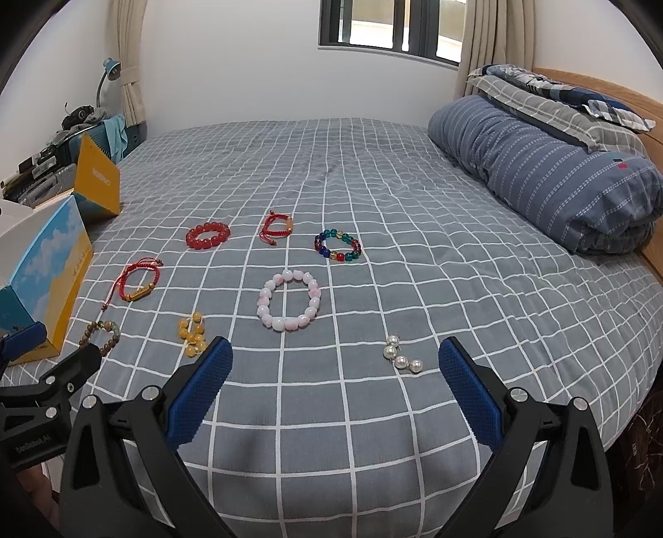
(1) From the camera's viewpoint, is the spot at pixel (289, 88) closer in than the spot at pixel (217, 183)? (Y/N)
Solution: N
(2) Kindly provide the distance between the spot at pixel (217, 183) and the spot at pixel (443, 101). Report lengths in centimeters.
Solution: 114.7 centimetres
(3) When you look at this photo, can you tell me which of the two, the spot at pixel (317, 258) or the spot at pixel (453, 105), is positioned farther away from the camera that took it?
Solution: The spot at pixel (453, 105)
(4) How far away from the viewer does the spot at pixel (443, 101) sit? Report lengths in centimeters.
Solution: 100.8 centimetres
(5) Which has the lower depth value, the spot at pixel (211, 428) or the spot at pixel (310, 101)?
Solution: The spot at pixel (211, 428)
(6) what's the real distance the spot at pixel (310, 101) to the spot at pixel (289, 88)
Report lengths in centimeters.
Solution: 12.5 centimetres
